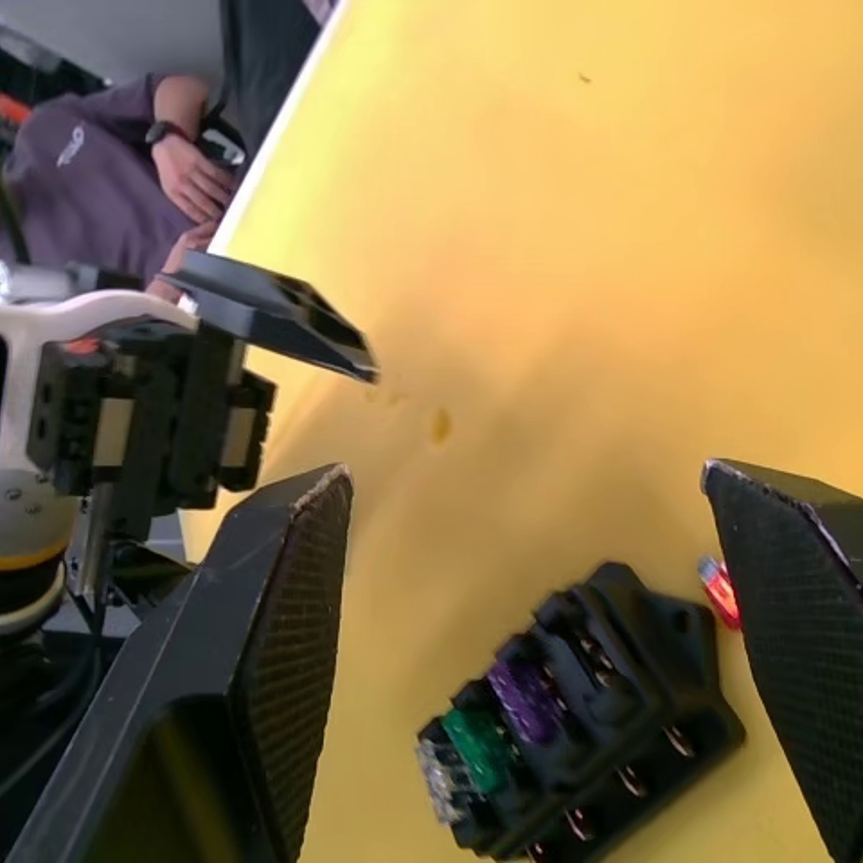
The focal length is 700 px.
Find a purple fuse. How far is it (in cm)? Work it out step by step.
Position in the image: (516, 682)
Endpoints: (505, 660), (549, 740)
Apparent size = √((549 - 505)² + (740 - 660)²) = 91 px
Actual size ≈ 2.1 cm
Depth = focal length × actual size / apparent size = 700 × 2.1 / 91 = 16.2 cm
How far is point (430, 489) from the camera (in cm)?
25.1
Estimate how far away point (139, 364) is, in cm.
19.3
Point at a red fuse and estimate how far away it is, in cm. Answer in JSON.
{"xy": [712, 588], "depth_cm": 16.0}
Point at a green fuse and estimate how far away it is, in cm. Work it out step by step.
Position in the image: (473, 732)
Endpoints: (461, 711), (502, 787)
Apparent size = √((502 - 461)² + (787 - 711)²) = 86 px
Actual size ≈ 2.0 cm
Depth = focal length × actual size / apparent size = 700 × 2.0 / 86 = 16.3 cm
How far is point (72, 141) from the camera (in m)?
1.22
